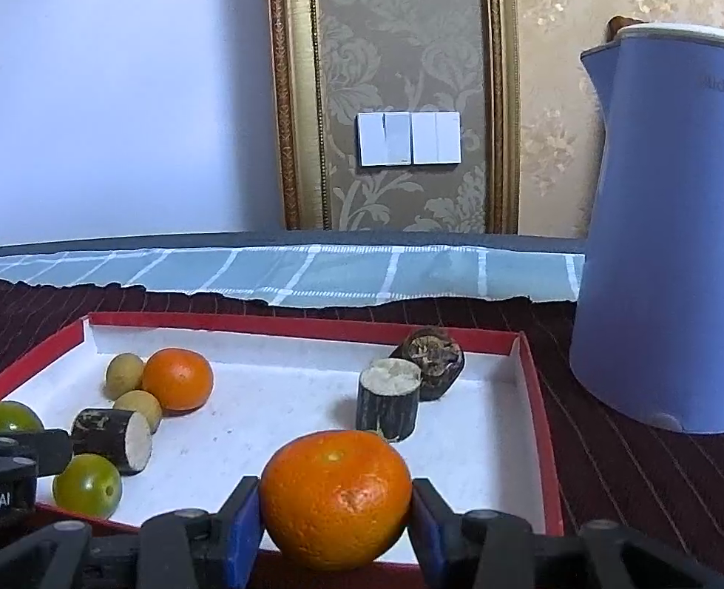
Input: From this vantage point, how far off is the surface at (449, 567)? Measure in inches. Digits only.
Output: 3.6
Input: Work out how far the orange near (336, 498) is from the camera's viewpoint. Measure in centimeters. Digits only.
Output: 12.0
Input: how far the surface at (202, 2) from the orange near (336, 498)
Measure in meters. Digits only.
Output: 0.975
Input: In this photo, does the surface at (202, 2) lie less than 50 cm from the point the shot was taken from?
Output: no
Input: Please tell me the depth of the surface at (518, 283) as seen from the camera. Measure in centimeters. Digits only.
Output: 51.2
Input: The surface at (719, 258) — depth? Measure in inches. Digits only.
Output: 10.1
